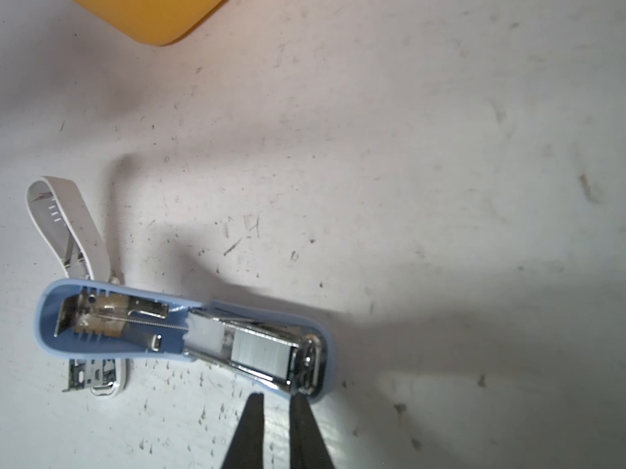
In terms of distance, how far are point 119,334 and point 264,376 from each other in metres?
0.061

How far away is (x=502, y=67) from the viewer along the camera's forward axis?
0.105 metres

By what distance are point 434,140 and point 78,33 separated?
0.897 ft

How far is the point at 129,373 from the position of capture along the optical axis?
15.2 centimetres

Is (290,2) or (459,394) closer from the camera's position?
(459,394)

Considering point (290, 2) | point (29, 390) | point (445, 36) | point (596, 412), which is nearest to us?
point (596, 412)

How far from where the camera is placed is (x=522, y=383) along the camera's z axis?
3.71 inches

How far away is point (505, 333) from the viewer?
0.097 m

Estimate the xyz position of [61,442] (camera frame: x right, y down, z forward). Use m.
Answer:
(-0.150, 0.116, 0.167)

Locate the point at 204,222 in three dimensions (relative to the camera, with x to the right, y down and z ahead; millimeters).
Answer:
(-53, -6, 143)

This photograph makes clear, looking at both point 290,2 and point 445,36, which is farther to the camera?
point 290,2

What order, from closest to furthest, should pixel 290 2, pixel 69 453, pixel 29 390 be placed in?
1. pixel 290 2
2. pixel 69 453
3. pixel 29 390

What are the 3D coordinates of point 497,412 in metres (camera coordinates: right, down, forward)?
(0.052, 0.048, 0.096)

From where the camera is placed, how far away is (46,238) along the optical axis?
0.148 meters

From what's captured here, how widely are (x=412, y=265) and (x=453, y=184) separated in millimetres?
28

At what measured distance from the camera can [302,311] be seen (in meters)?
0.121

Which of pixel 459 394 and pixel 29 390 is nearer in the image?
pixel 459 394

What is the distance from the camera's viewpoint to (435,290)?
10.5 centimetres

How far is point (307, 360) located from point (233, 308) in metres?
0.043

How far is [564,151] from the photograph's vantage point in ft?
0.318

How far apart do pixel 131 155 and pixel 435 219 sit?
0.546 ft

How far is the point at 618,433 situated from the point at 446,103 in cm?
9.5

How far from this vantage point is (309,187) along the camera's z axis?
0.125 m
